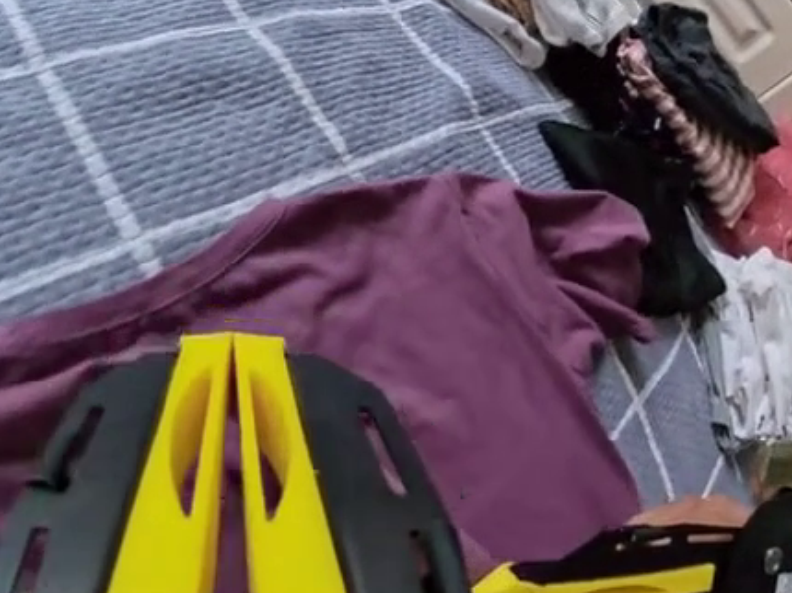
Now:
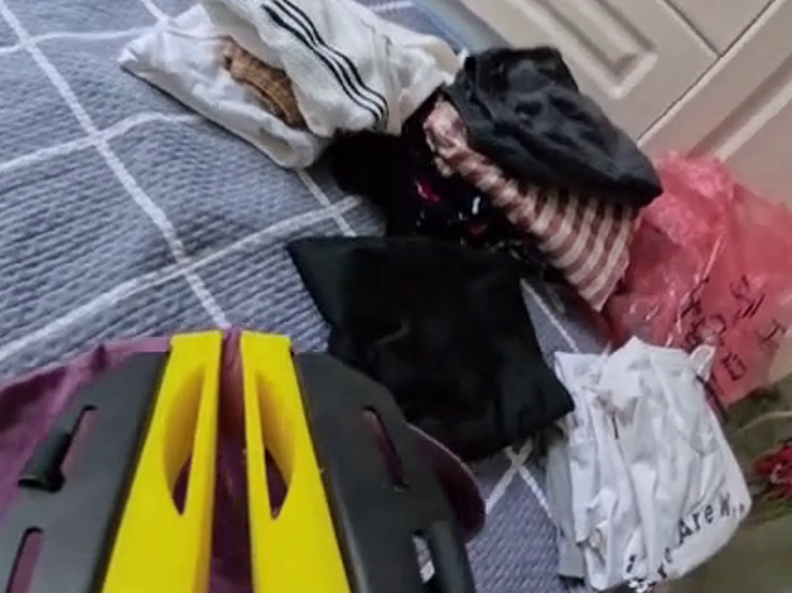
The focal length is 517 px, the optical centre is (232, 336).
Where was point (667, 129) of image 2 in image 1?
[779, 96]
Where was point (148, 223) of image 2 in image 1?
[451, 83]
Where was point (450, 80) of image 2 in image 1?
[635, 21]
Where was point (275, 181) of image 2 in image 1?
[518, 74]
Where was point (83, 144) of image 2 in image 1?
[382, 11]
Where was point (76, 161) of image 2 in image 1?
[380, 22]
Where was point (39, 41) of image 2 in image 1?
out of view
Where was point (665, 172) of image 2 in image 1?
[782, 129]
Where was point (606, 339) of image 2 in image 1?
[730, 255]
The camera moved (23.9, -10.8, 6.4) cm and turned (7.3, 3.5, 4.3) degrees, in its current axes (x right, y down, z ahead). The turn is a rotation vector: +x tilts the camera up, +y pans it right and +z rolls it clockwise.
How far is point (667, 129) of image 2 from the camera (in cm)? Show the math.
Same point in image 1: (779, 96)
Lens distortion: too large to triangulate
Estimated depth ≈ 58.3 cm
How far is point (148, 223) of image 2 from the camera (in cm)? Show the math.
Same point in image 1: (451, 83)
Lens distortion: too large to triangulate
Estimated depth ≈ 42.2 cm
